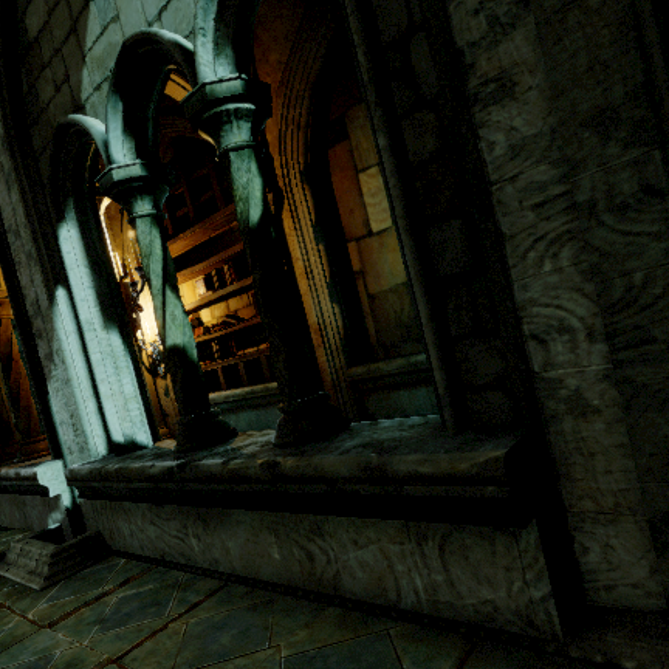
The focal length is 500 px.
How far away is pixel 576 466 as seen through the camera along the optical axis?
167 centimetres

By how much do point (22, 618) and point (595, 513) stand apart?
3399 mm

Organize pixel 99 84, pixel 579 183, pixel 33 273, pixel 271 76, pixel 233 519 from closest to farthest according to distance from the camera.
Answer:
pixel 579 183, pixel 233 519, pixel 99 84, pixel 33 273, pixel 271 76

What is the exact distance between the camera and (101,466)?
11.2 feet

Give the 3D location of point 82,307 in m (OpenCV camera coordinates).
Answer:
(-1.92, -0.20, 3.73)

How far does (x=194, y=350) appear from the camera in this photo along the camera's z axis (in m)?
3.25

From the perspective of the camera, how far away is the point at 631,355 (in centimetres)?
154

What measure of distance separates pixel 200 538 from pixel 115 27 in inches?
125

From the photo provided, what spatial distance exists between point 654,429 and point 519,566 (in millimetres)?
647

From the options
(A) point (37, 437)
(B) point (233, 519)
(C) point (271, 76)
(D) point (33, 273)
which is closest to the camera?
(B) point (233, 519)

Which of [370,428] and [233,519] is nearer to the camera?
[370,428]

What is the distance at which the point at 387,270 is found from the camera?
6404 mm

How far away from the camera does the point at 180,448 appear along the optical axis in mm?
3079

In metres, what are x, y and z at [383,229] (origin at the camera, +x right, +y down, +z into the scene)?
(0.60, -1.30, 6.36)

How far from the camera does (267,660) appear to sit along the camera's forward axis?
201cm

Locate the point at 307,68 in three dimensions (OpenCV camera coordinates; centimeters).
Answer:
(-34, -317, 614)

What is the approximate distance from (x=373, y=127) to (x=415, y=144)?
0.71 ft

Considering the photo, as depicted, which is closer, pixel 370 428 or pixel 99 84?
pixel 370 428

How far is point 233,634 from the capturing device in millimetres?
2306

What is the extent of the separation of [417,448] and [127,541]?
2.77m

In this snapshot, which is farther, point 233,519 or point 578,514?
point 233,519

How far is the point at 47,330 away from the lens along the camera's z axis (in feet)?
13.6

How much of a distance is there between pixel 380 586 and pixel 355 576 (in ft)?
0.44
